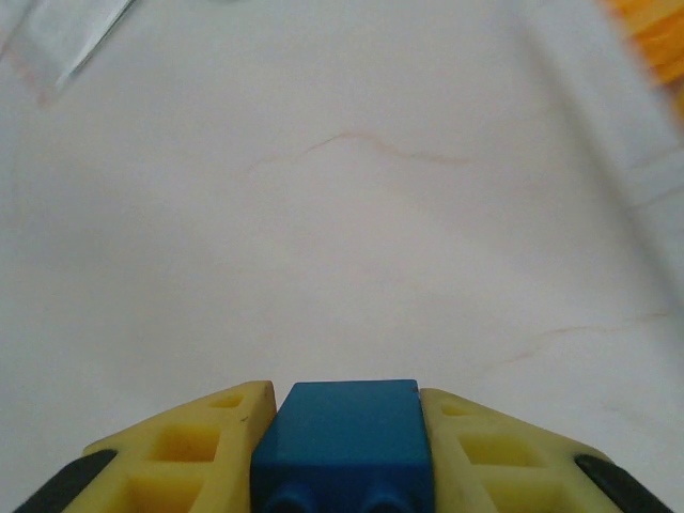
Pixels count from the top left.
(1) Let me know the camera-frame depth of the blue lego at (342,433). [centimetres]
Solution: about 7.1 centimeters
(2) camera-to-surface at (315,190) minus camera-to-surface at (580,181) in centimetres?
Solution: about 3.4 centimeters
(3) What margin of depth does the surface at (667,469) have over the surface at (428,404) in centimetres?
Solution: about 11.2 centimeters
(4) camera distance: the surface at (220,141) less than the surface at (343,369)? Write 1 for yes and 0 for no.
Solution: 0
